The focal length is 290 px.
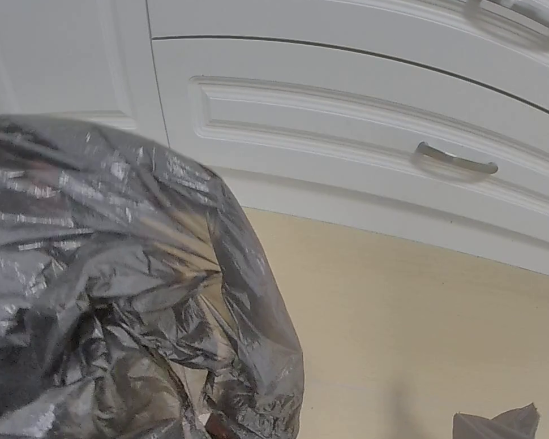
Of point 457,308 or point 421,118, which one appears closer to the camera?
point 421,118

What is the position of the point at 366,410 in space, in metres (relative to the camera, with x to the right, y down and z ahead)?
(0.096, 0.203, 0.262)

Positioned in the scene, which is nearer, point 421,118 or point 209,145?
point 421,118

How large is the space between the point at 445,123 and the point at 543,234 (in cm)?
25.2

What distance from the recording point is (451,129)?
12.39 inches

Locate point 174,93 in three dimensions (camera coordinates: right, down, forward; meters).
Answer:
(-0.135, -0.172, 0.385)

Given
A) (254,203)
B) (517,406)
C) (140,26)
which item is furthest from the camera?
(254,203)

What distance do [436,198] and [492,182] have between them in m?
0.080

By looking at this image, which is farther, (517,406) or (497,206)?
(497,206)

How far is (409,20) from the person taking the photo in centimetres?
25.6

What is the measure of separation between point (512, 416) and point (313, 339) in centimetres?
23.5

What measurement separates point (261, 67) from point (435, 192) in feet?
0.904

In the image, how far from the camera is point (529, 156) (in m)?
0.293

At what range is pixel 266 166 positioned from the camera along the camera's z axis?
42.6cm

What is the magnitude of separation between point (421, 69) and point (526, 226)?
0.932 ft

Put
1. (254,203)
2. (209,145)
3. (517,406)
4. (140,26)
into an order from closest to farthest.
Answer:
(517,406)
(140,26)
(209,145)
(254,203)

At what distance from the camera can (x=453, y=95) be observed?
28.8 centimetres

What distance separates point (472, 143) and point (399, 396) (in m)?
0.318

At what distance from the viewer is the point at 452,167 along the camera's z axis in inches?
13.45

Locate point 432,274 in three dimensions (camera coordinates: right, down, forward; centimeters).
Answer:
(24.0, 7.7, 40.3)

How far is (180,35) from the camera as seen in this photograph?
331mm

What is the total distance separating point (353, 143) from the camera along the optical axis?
0.370 m

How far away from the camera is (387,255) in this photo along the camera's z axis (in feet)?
1.403
